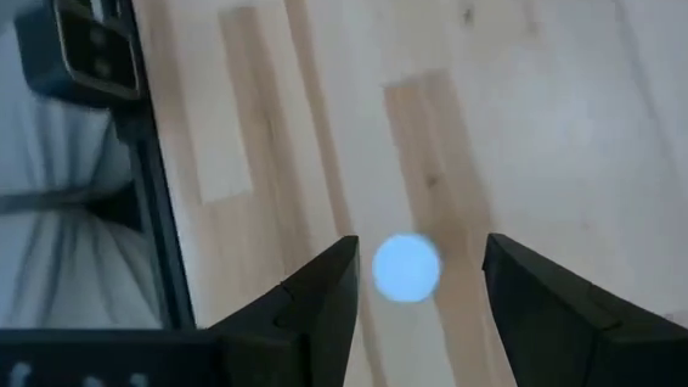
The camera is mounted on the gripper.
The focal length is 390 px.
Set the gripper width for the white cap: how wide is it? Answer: About 1.1in across.
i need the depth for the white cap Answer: 6.1in or so.
